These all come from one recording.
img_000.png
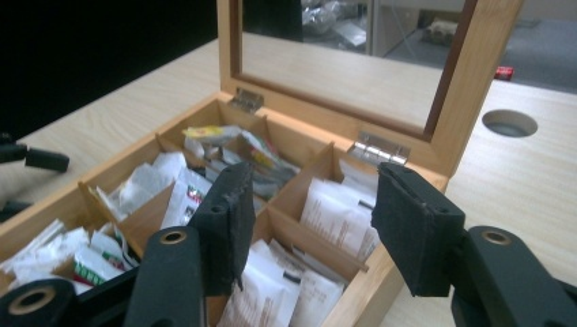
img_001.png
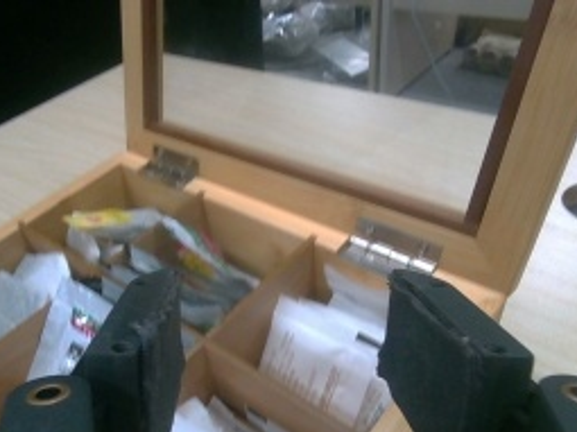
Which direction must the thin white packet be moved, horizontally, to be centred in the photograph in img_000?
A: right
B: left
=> A
